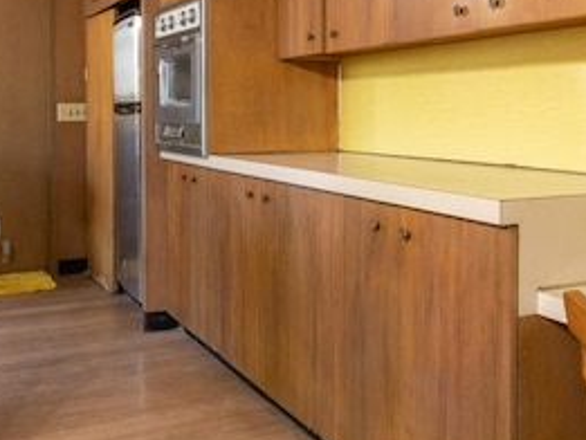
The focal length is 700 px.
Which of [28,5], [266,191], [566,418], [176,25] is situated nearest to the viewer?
[566,418]

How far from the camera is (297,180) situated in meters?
2.27

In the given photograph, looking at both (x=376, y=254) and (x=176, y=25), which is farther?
(x=176, y=25)

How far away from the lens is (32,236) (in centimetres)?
446

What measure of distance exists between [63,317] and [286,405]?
1662 mm

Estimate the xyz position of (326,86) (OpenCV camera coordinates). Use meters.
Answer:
(0.14, -0.59, 3.06)

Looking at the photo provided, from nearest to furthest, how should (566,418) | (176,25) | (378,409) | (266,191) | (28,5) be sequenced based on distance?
(566,418)
(378,409)
(266,191)
(176,25)
(28,5)

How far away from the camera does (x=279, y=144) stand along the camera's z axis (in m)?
3.00

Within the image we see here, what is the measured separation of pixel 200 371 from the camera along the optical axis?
118 inches

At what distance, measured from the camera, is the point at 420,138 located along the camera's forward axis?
2633 mm

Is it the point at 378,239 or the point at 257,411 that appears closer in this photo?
the point at 378,239

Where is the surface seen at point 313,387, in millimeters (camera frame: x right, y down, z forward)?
(50, 513, 2320)

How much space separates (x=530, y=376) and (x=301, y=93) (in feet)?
5.64

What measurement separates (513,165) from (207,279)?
1349 mm

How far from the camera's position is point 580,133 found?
6.76ft

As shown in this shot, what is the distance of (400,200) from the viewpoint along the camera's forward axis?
1.80 m

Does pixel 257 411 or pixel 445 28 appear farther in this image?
pixel 257 411

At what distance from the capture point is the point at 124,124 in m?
3.75

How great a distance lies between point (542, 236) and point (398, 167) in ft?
2.64

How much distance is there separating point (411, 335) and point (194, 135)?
4.85 ft

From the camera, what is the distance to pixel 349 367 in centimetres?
213

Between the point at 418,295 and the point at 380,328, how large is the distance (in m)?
0.21

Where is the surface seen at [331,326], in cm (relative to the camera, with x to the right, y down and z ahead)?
(10, 31, 219)
